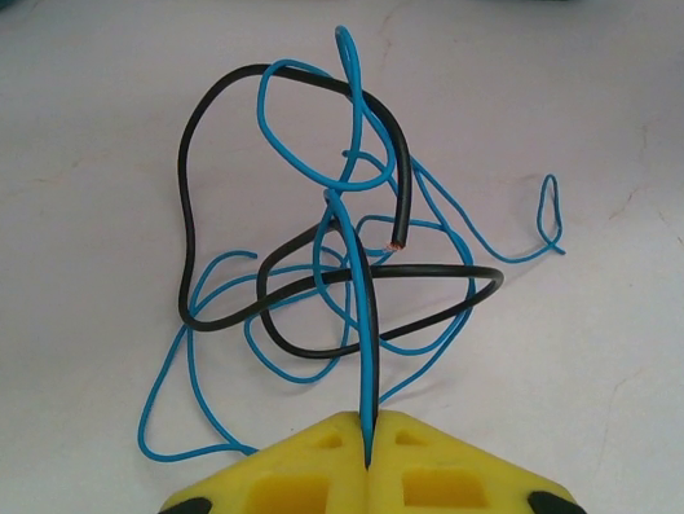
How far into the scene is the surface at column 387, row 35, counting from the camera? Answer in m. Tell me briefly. The surface at column 387, row 35 is at a depth of 0.273 m.
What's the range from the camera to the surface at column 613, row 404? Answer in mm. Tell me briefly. The z-distance from the camera to the surface at column 613, row 404 is 211 mm.
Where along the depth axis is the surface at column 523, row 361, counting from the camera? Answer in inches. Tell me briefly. The z-distance from the camera to the surface at column 523, row 361 is 8.2 in.
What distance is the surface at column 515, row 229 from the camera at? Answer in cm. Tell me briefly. In camera coordinates, the surface at column 515, row 229 has a depth of 23.8 cm.
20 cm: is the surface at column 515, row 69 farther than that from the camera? Yes.
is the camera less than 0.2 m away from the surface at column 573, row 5 No.
